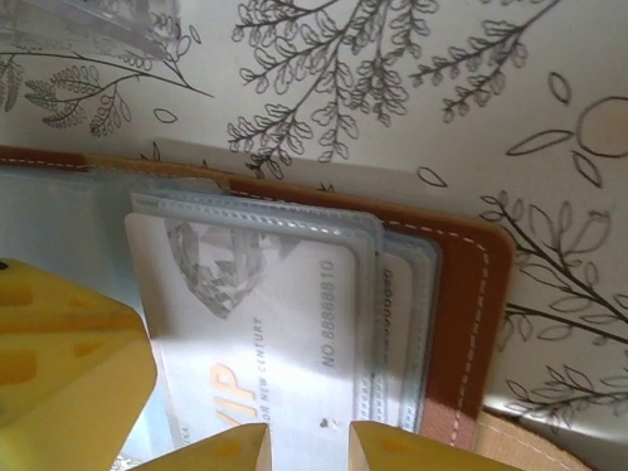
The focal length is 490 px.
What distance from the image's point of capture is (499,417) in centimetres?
9.8

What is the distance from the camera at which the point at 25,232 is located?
4.93 inches

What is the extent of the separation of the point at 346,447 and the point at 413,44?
0.08 metres

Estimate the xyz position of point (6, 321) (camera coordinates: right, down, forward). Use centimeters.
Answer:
(-6.3, 1.8, 9.8)

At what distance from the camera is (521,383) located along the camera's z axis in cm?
9.4

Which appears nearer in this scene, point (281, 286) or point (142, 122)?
point (281, 286)

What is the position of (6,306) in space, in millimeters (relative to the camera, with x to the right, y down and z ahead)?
(-65, 15, 101)

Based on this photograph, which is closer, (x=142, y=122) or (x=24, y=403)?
(x=24, y=403)

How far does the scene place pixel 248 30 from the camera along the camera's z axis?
0.09 metres

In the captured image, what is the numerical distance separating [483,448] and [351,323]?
4.1 cm

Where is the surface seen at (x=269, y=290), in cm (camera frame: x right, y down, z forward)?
(-0.9, 1.1, 9.6)

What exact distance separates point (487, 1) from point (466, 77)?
0.01m

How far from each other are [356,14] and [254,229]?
0.136 feet

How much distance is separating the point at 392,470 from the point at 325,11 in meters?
0.07

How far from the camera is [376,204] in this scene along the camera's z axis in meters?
0.09

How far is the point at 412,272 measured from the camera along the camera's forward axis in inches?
3.41

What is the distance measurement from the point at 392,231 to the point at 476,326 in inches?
0.90

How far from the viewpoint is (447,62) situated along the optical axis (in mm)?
79

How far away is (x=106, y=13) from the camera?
10.7 cm

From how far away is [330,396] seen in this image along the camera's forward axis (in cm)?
10.2

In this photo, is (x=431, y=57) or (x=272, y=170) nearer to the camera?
(x=431, y=57)
